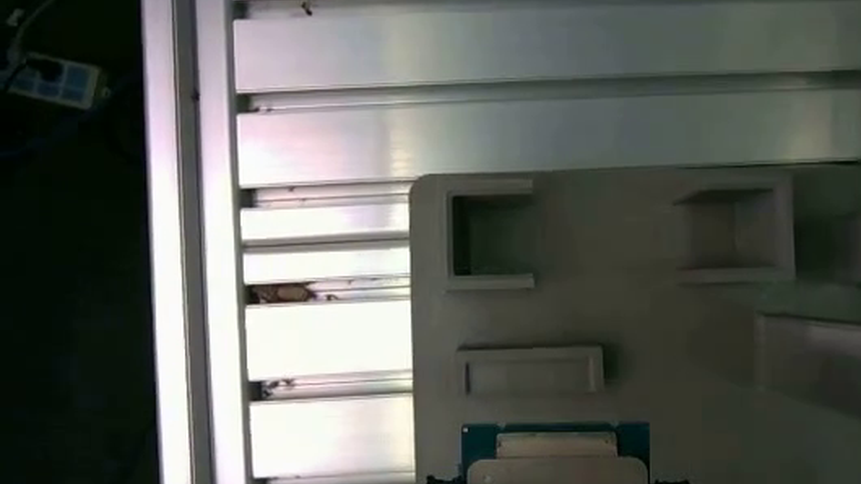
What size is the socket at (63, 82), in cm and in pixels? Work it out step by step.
True size ~ 13.3 cm
Edge pixels: (20, 72), (103, 91)
Size in pixels = sqrt((103 - 20)**2 + (91 - 72)**2) = 85 px
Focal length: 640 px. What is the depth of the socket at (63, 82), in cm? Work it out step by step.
Distance from the camera = focal length * true size / size in pixels = 640 * 13.3 / 85 = 100.1 cm
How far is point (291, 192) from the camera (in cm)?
26.8
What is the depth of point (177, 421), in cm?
26.0
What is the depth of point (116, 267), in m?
1.051
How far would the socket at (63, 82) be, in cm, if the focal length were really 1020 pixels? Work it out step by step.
Distance from the camera = focal length * true size / size in pixels = 1020 * 13.3 / 85 = 159.6 cm
